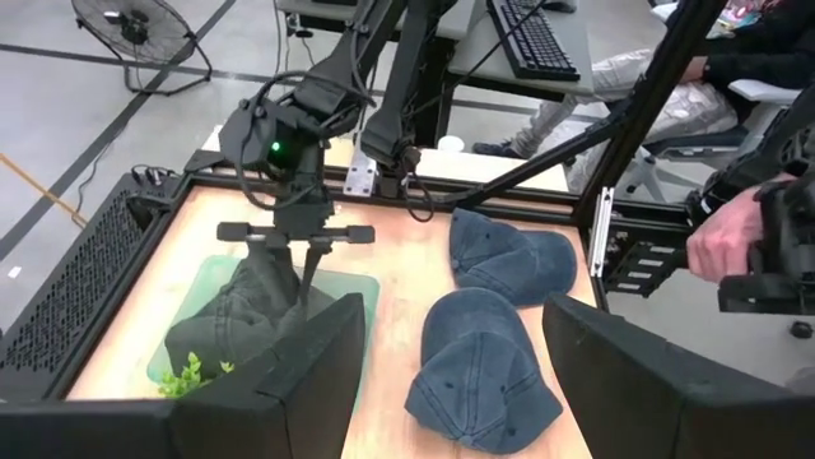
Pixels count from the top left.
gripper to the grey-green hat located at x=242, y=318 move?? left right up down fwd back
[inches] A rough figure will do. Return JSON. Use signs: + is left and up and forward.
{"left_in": 8, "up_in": -8, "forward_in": 12}
